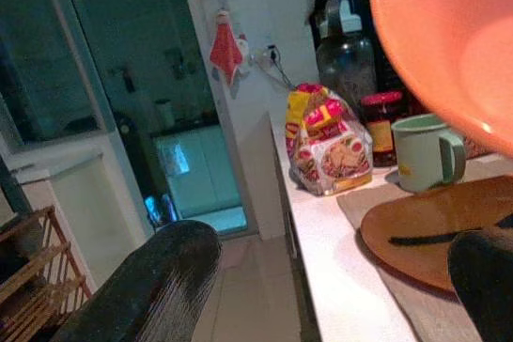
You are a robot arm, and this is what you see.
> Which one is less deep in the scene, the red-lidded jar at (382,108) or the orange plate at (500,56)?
the orange plate
